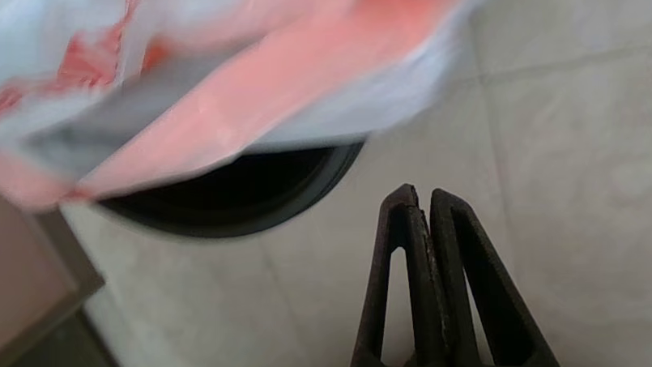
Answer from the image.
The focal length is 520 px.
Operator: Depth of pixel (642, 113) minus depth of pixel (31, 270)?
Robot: around -324 mm
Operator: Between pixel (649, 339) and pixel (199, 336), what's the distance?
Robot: around 606 mm
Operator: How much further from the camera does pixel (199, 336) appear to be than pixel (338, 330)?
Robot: around 115 mm
